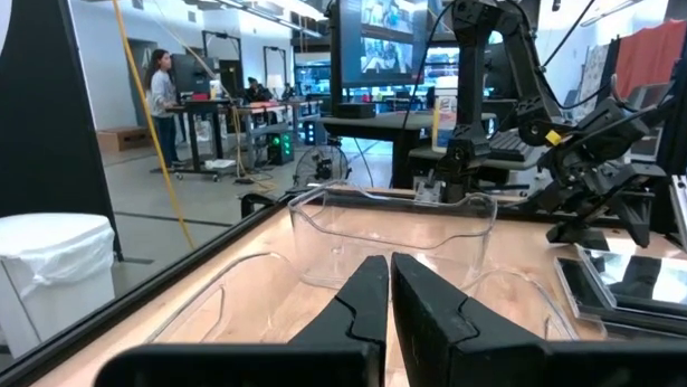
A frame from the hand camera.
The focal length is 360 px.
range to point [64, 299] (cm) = 129.2
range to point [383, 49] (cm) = 144.5
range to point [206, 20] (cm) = 477.4
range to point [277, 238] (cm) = 63.7
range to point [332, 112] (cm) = 140.2
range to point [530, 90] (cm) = 60.3
